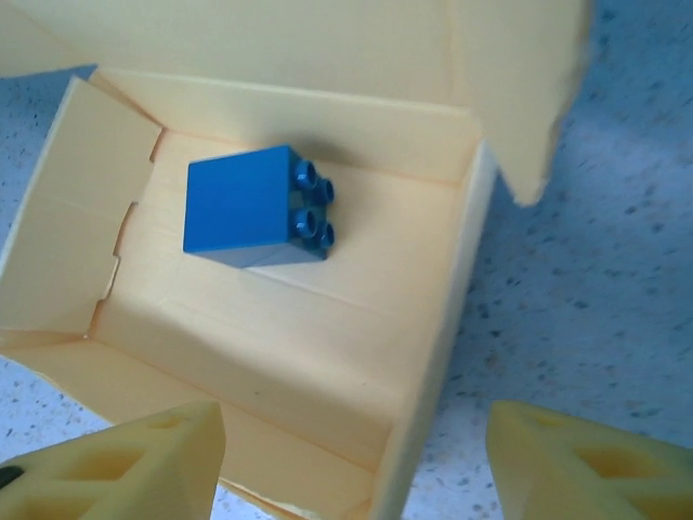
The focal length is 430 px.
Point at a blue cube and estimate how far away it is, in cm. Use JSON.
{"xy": [256, 205], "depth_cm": 13.3}
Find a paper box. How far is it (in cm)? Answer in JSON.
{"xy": [407, 96], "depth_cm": 10.8}
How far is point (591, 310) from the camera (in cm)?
12.6
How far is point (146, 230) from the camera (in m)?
0.189
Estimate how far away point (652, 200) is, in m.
0.126
